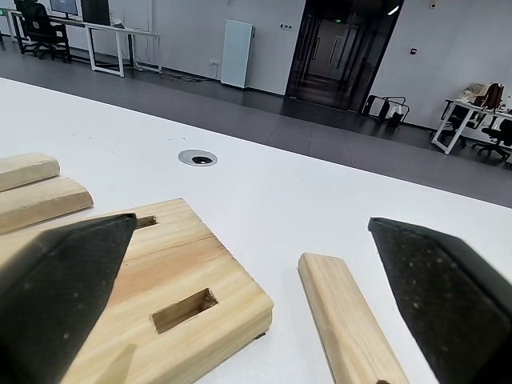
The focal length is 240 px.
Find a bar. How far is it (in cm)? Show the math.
Location: (344, 321)
Endpoints: (319, 336), (371, 310)
Apparent size = sqrt((371 - 319)^2 + (336 - 310)^2) = 58 px
Real size: about 3.4 cm
Depth = focal length * real size / apparent size = 240 * 3.4 / 58 = 14.1 cm
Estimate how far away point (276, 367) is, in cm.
12.7
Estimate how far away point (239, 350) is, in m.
0.13
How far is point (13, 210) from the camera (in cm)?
16.0
